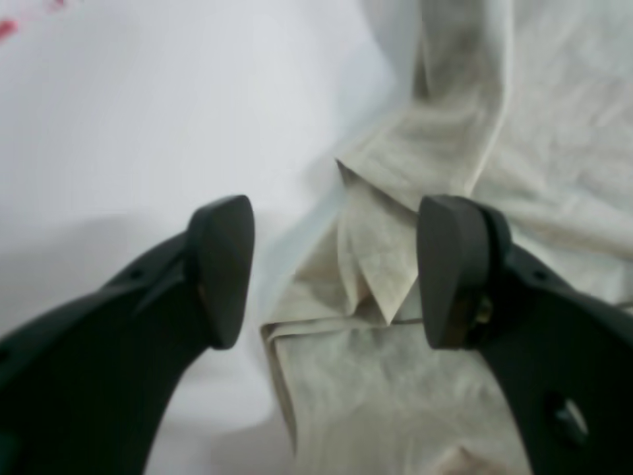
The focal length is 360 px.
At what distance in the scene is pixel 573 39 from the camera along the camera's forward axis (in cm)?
13.7

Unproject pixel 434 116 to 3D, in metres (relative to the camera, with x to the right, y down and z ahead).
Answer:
(0.051, -0.052, 0.150)

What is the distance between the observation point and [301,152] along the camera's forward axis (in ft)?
0.569

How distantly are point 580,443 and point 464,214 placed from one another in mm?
49

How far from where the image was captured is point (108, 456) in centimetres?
6.6

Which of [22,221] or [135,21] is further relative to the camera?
[22,221]

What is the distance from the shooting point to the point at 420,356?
176mm

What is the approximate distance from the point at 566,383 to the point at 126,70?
0.730ft

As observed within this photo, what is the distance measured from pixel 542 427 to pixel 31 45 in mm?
281

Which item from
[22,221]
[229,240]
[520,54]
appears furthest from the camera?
[22,221]

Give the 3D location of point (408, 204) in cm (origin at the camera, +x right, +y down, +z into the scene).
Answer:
(4.1, -1.5, 15.8)

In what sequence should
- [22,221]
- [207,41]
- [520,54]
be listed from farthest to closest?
[22,221]
[207,41]
[520,54]

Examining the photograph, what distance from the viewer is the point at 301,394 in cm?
20.0

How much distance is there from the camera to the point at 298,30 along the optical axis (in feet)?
0.536

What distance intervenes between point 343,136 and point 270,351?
0.121 metres

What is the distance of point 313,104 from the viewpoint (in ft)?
0.551

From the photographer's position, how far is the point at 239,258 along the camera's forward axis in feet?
0.354

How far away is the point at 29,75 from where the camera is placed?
209 millimetres

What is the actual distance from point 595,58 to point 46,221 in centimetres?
29.7

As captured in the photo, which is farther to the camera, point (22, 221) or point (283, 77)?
point (22, 221)

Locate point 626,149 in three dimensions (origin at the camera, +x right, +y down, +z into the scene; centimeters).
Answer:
(13.0, -3.7, 13.9)

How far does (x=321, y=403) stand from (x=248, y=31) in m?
0.192

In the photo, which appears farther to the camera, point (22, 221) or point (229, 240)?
point (22, 221)
